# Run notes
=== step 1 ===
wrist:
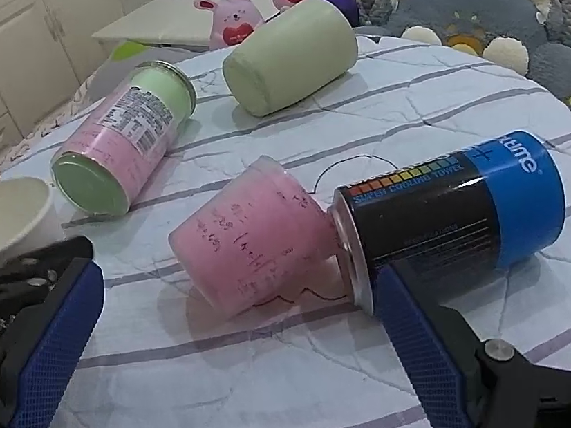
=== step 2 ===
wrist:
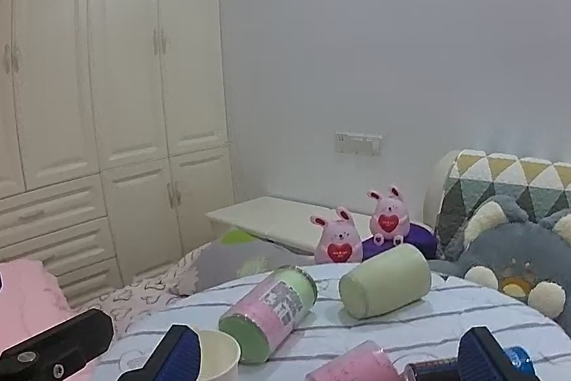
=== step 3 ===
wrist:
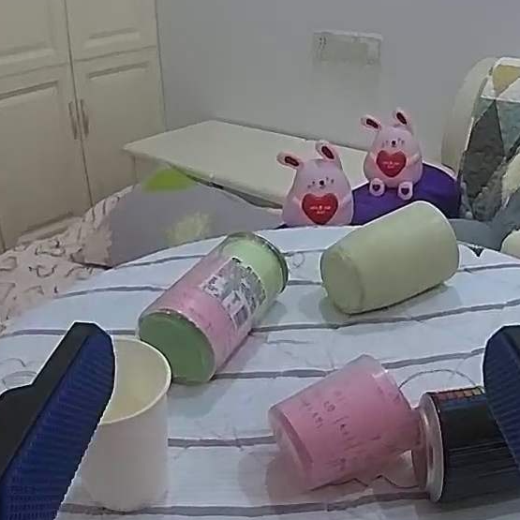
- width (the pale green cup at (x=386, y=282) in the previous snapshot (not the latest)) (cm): 7.5
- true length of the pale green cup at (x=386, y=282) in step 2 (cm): 12.1
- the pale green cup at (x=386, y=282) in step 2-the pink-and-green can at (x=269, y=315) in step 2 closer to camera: pink-and-green can
